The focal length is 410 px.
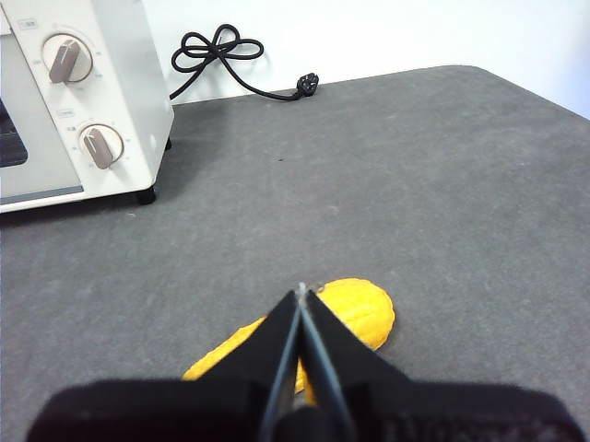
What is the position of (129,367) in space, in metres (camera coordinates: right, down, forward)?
(-0.110, 0.095, 0.265)

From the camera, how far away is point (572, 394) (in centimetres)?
22.7

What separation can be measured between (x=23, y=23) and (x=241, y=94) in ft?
1.461

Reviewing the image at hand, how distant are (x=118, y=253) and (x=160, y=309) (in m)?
0.093

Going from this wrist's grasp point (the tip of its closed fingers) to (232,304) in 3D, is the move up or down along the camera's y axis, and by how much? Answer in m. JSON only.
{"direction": "down", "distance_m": 0.037}

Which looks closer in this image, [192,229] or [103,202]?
[192,229]

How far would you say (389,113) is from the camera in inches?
23.71

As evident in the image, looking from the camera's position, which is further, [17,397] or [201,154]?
[201,154]

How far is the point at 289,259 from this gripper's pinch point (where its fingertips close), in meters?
0.209

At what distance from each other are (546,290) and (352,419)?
0.277 meters

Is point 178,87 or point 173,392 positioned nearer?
point 173,392

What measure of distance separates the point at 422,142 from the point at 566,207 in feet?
0.607

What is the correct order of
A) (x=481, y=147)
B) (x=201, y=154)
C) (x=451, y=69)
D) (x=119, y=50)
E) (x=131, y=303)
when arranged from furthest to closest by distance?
(x=451, y=69) → (x=201, y=154) → (x=481, y=147) → (x=119, y=50) → (x=131, y=303)

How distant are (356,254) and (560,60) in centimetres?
74.0

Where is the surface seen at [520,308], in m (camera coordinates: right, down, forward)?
(0.146, 0.060, 0.280)

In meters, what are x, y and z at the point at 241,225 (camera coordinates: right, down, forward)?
(-0.057, 0.005, 0.390)

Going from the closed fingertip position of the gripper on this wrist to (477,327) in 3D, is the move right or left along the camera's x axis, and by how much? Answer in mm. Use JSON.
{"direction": "right", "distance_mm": 114}

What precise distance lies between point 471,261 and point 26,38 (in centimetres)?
38.4

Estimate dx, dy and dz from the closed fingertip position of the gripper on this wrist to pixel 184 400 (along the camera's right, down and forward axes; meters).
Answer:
(-0.015, -0.003, -0.080)

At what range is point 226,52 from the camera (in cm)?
68.9

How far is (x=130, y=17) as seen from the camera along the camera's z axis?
420 mm

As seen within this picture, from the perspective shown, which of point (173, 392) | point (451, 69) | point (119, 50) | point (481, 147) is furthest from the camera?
point (451, 69)

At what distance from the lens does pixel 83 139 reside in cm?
36.6

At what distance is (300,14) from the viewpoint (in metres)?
0.695

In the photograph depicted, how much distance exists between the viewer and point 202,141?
0.571m

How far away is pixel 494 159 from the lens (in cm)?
45.5

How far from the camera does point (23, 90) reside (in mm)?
338
